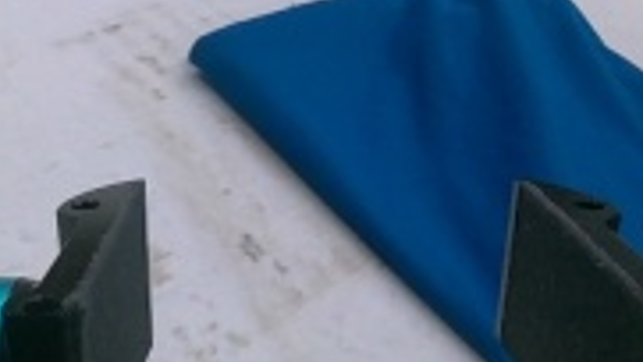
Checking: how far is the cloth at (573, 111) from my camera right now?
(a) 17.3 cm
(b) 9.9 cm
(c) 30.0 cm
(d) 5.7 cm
(c) 30.0 cm
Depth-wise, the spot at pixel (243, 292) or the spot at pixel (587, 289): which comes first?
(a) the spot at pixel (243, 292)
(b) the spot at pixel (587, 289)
(b) the spot at pixel (587, 289)
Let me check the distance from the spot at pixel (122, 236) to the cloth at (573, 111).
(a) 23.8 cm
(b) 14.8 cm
(a) 23.8 cm
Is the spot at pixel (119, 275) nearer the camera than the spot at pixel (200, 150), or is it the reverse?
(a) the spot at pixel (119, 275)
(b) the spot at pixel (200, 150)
(a) the spot at pixel (119, 275)
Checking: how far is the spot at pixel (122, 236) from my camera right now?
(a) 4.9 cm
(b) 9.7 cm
(b) 9.7 cm
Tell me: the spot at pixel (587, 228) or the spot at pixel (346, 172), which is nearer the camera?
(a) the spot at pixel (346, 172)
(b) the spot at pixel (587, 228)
(b) the spot at pixel (587, 228)
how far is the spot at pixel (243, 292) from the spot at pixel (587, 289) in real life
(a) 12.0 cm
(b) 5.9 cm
(a) 12.0 cm
